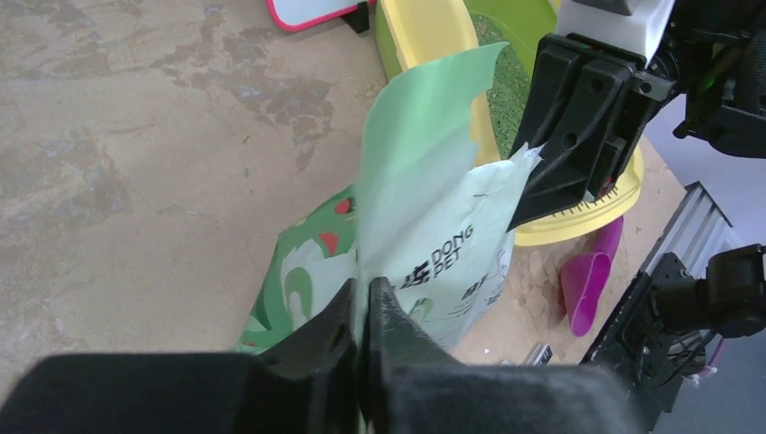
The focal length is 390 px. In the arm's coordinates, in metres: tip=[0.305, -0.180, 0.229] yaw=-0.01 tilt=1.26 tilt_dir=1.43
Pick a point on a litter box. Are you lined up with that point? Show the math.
Litter box: at (424, 27)
Where the gripper would land if lowered straight down: (284, 340)
Error right in the picture ≈ 0.084 m
Error up in the picture ≈ 0.276 m
Picture right, in the arm's axes = (cos(yaw), sin(yaw)) = (cos(-0.01), sin(-0.01)) = (1.000, -0.010)
Picture up, in the arm's axes = (-sin(yaw), cos(yaw)) = (0.010, 1.000)
Move = error right × picture right + error up × picture up = 0.084 × (1.000, -0.010) + 0.276 × (0.010, 1.000) = (0.087, 0.275) m
Goal = tip + move = (0.305, -0.180) + (0.087, 0.275) = (0.392, 0.095) m
Distance to move = √(0.087² + 0.275²) = 0.288 m
Lined up (within 0.02 m)? 0.288 ≥ 0.02, so no
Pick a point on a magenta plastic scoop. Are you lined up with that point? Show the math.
Magenta plastic scoop: at (583, 275)
Where the gripper would land if lowered straight down: (284, 340)
Error right in the picture ≈ 0.311 m
Error up in the picture ≈ 0.076 m
Picture right, in the arm's axes = (cos(yaw), sin(yaw)) = (cos(-0.01), sin(-0.01)) = (1.000, -0.010)
Picture up, in the arm's axes = (-sin(yaw), cos(yaw)) = (0.010, 1.000)
Move = error right × picture right + error up × picture up = 0.311 × (1.000, -0.010) + 0.076 × (0.010, 1.000) = (0.312, 0.073) m
Goal = tip + move = (0.305, -0.180) + (0.312, 0.073) = (0.617, -0.107) m
Distance to move = √(0.312² + 0.073²) = 0.320 m
Lined up (within 0.02 m)? 0.320 ≥ 0.02, so no
